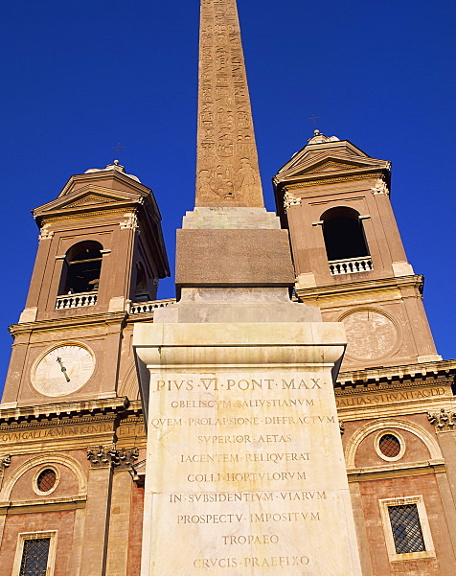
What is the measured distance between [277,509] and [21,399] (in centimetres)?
2048

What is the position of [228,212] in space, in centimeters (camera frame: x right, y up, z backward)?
(1, 90, -791)

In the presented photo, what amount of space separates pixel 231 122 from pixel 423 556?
47.5ft

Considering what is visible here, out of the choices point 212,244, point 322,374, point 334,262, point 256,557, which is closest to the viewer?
point 256,557

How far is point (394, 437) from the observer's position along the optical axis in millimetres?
21054

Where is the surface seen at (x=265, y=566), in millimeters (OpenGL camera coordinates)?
(271, -1994, -4665)

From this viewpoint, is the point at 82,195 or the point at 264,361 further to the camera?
the point at 82,195

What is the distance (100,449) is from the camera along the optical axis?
71.5 feet

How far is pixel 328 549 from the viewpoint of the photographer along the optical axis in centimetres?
476

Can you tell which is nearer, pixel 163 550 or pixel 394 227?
pixel 163 550

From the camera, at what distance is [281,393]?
5547mm

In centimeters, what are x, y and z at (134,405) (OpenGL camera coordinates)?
(-321, -405, -2262)

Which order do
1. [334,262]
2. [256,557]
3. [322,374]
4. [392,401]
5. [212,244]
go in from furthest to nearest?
[334,262] → [392,401] → [212,244] → [322,374] → [256,557]

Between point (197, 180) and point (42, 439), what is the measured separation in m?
16.3

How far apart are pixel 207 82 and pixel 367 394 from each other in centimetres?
1408

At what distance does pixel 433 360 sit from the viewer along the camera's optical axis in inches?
864

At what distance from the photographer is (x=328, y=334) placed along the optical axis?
584cm

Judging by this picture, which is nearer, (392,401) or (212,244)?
(212,244)

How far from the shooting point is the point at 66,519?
812 inches

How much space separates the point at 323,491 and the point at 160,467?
4.16 ft

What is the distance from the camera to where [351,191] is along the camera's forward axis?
28071 millimetres

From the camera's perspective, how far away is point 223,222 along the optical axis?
772 centimetres

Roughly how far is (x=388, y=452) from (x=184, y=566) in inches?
683
